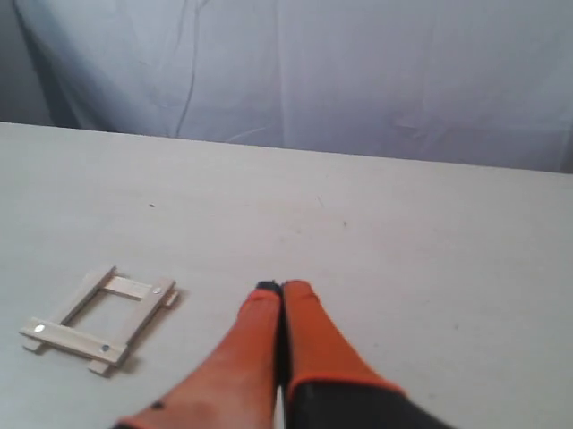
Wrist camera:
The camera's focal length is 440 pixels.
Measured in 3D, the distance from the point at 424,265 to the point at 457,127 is 13 inches.
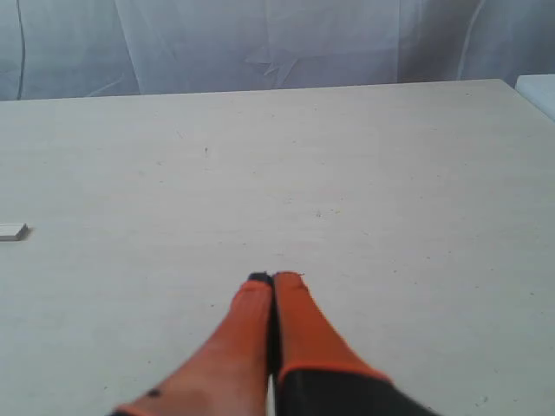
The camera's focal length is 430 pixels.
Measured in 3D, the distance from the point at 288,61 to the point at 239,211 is 16 inches.
